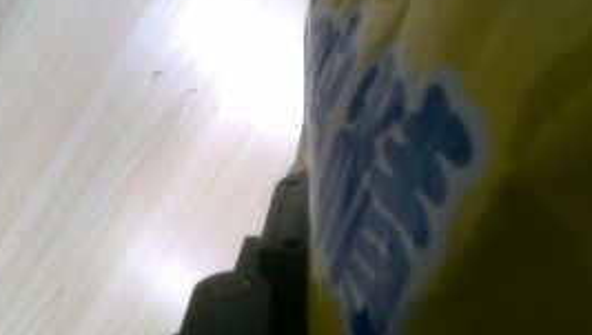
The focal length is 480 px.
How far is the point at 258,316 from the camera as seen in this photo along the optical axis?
0.247ft

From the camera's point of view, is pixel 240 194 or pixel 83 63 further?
pixel 240 194

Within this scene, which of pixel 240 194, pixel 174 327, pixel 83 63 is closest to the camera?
pixel 83 63

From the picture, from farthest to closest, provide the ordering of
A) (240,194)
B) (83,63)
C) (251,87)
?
1. (240,194)
2. (251,87)
3. (83,63)

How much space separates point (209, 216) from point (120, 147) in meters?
0.163

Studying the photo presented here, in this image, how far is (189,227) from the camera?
397 mm

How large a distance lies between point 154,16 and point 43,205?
0.107 metres

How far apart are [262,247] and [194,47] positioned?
0.650 ft

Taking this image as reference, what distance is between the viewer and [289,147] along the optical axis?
481 millimetres

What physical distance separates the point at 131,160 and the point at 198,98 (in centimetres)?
5.5

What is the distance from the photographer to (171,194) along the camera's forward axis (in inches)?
13.54

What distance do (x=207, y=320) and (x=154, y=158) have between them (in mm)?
238

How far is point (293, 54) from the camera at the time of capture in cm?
37.0

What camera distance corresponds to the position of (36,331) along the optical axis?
0.992 ft

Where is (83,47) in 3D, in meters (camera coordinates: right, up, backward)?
(-0.089, 0.050, -0.208)

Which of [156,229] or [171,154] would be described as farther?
[156,229]

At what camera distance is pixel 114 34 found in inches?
8.55

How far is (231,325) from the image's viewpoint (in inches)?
2.88

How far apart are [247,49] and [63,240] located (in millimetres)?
156

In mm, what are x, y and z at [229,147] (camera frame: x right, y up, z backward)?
(-50, 15, -374)

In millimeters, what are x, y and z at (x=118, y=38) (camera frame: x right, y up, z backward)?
(-78, 57, -221)

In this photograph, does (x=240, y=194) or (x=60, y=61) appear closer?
(x=60, y=61)

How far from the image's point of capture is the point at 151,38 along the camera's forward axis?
0.238 m
